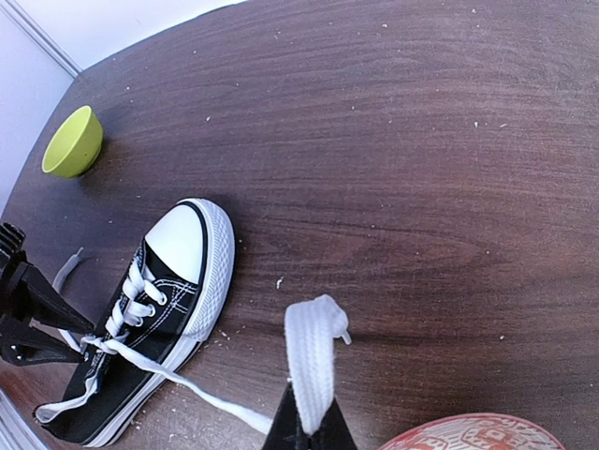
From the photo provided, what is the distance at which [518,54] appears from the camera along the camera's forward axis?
0.23 metres

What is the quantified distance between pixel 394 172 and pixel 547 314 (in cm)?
14.7

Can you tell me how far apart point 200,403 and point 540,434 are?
0.697 feet

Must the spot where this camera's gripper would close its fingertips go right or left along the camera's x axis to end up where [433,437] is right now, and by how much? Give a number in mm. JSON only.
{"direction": "right", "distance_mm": 65}

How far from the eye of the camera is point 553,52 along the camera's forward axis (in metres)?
0.22

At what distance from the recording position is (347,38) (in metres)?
0.31

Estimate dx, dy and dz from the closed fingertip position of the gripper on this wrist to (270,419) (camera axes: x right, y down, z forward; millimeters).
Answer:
(-23, 74, 88)

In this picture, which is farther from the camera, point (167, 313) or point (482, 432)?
point (167, 313)

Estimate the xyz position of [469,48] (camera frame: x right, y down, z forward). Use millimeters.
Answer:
(165, -174, 255)

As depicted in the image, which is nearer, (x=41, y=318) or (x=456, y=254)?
(x=456, y=254)

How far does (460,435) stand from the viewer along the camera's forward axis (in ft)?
0.41

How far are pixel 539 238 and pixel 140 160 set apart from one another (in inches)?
15.56

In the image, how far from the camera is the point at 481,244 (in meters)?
0.18

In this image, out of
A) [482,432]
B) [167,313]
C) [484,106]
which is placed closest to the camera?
[482,432]

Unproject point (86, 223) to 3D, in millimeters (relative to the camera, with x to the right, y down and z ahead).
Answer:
(-268, 1, 328)

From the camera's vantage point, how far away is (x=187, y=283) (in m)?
0.20

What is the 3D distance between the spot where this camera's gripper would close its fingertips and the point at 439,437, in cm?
9.6

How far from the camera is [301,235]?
0.751 feet

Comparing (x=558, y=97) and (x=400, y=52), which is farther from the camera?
(x=400, y=52)

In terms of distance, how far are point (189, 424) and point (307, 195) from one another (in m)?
0.20

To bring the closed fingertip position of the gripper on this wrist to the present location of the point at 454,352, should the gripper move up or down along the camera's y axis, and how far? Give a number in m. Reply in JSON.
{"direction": "down", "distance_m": 0.023}

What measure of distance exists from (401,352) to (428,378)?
24mm

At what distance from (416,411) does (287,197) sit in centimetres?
17.8

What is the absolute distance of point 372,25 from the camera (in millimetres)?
310

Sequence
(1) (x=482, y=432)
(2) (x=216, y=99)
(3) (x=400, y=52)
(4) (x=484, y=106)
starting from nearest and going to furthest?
1. (1) (x=482, y=432)
2. (4) (x=484, y=106)
3. (3) (x=400, y=52)
4. (2) (x=216, y=99)

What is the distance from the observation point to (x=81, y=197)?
357mm

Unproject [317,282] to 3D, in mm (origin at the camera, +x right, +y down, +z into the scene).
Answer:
(9, 40, 211)
